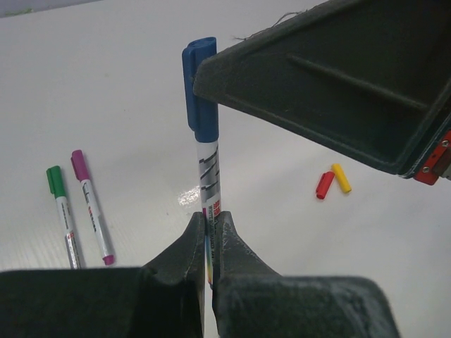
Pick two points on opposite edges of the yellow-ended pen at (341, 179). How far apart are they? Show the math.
Physical span ≈ 4.3 cm
Opposite edges: (334, 164), (348, 192)
Apparent span = √((348 − 334)² + (192 − 164)²) = 31 px
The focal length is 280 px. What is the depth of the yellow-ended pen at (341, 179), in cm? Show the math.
Depth = focal length × physical span ÷ apparent span = 280 × 4.3 ÷ 31 = 38.8 cm
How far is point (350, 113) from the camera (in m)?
0.098
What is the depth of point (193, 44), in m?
0.105
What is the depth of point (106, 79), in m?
0.394
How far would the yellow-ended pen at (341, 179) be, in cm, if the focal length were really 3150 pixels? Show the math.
Depth = focal length × physical span ÷ apparent span = 3150 × 4.3 ÷ 31 = 436.9 cm
